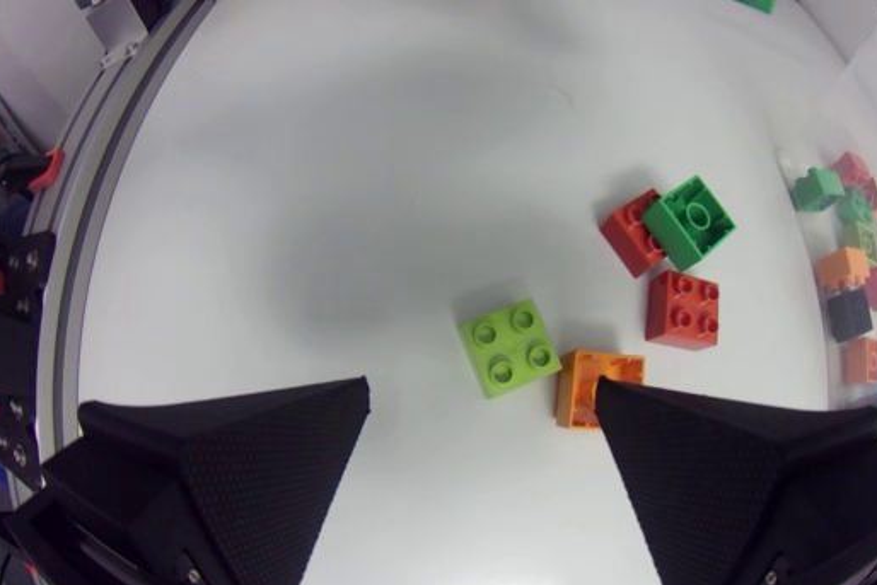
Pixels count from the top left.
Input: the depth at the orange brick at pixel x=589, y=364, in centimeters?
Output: Approximately 15.0 cm.
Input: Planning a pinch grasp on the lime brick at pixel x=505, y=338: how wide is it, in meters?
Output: Approximately 0.033 m.
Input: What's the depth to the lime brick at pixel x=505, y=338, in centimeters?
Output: Approximately 15.2 cm.
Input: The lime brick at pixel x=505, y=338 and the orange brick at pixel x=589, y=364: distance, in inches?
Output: Approximately 1.4 in.
